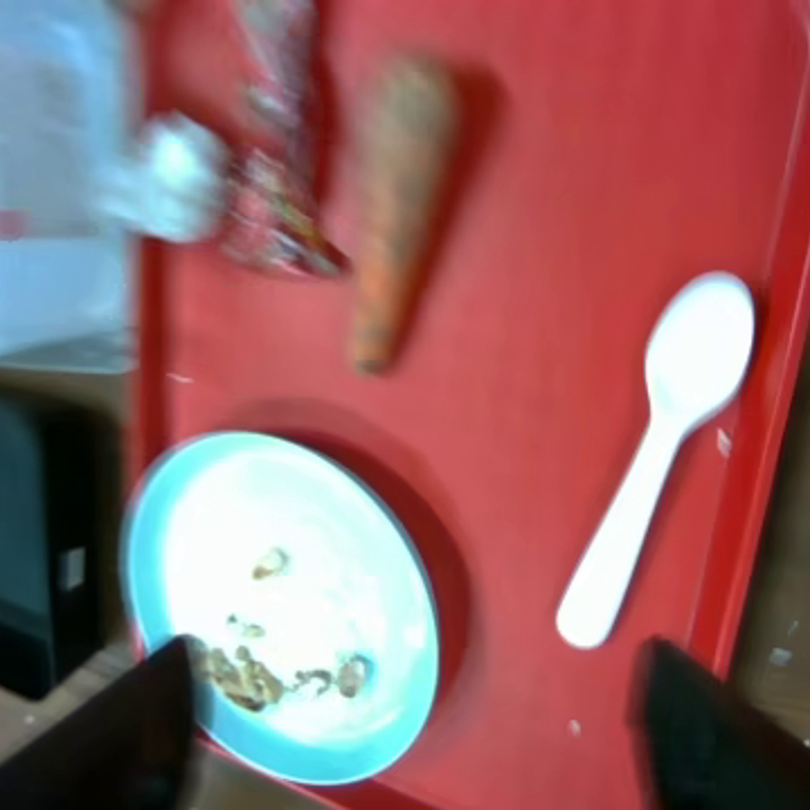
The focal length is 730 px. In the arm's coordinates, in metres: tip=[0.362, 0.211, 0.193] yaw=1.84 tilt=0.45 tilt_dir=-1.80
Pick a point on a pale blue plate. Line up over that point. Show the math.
Pale blue plate: pixel (239, 493)
Where the gripper would land: (635, 383)
Offset right in the picture ≈ -0.187 m
Offset up in the picture ≈ -0.070 m
Picture right, in the arm's axes = (cos(yaw), sin(yaw)) = (cos(1.84), sin(1.84)) = (-0.266, 0.964)
Picture up, in the arm's axes = (-sin(yaw), cos(yaw)) = (-0.964, -0.266)
Move = offset right × picture right + offset up × picture up = -0.187 × (-0.266, 0.964) + (-0.070) × (-0.964, -0.266) = (0.117, -0.162) m
Goal = tip + move = (0.362, 0.211) + (0.117, -0.162) = (0.479, 0.049) m
Length of the move = √(0.117² + (-0.162)²) = 0.200 m
Lined up before the move (within 0.02 m)? 0.200 ≥ 0.02, so no
